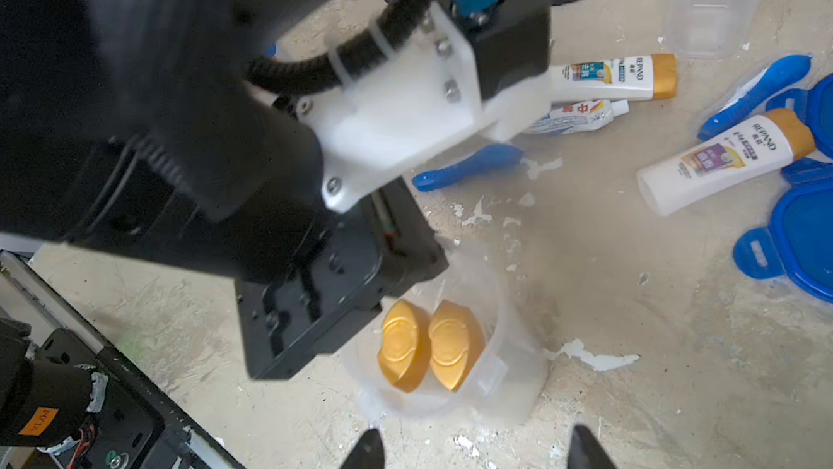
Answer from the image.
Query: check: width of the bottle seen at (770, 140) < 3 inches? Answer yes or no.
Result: yes
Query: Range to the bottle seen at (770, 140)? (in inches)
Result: roughly 12.2 inches
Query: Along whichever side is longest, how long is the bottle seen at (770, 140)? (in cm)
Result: roughly 12.4 centimeters
